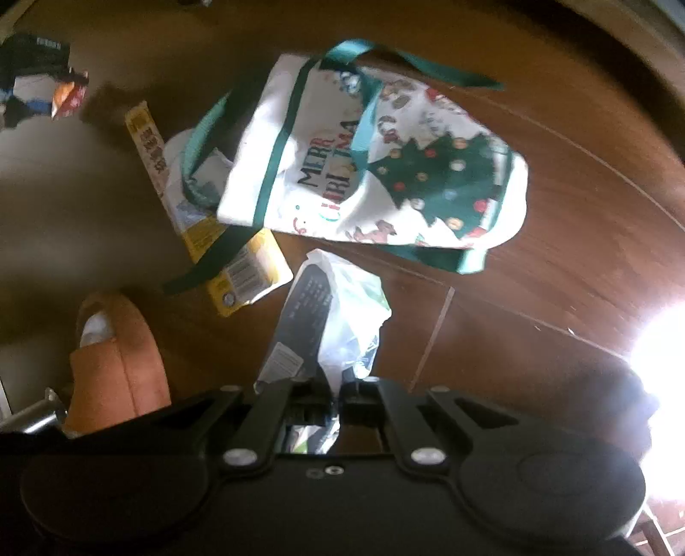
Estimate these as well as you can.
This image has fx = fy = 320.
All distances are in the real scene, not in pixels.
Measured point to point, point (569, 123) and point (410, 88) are 13.3 cm apart.
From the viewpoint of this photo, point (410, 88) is 16.3 cm away.
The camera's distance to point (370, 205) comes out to 17.5 cm.
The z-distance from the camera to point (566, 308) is 20.4 cm.
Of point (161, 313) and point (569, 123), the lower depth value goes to point (569, 123).
